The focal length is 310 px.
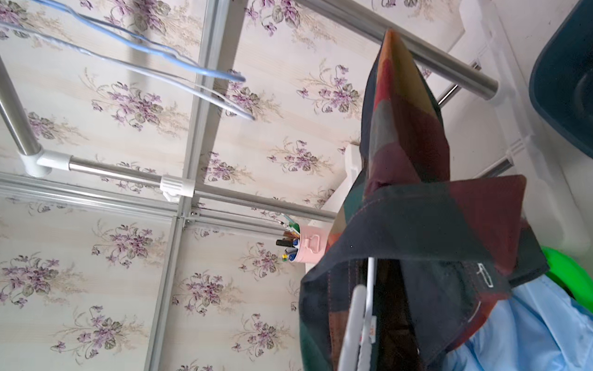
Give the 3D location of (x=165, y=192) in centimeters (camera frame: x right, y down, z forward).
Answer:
(-21.8, 1.5, 57.2)

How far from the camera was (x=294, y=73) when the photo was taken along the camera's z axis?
2.147 feet

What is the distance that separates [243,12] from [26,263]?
0.74 metres

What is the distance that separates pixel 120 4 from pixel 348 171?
19.46 inches

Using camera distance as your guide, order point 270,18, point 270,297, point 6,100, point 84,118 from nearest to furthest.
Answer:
1. point 6,100
2. point 270,18
3. point 84,118
4. point 270,297

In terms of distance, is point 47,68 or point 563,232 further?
point 47,68

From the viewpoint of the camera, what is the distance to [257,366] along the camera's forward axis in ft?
2.79

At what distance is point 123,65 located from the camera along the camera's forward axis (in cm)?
62.9

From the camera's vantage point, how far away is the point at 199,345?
0.84m

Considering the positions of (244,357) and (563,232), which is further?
(244,357)

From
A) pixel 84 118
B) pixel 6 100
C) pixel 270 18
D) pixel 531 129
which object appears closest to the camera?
pixel 531 129

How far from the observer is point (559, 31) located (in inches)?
11.70

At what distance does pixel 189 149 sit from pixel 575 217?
695mm

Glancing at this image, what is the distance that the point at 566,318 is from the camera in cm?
19.9

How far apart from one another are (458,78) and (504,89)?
68 mm

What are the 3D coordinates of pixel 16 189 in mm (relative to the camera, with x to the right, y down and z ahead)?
(-679, 18, 873)

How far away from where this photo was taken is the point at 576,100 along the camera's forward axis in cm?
31.3

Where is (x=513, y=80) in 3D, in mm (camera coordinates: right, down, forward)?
(274, -122, 374)

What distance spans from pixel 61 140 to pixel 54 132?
0.02 meters

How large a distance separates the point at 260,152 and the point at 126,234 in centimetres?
43.8

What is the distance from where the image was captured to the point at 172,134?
2.568ft

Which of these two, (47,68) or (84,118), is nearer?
(47,68)

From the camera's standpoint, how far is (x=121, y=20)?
1.969 feet
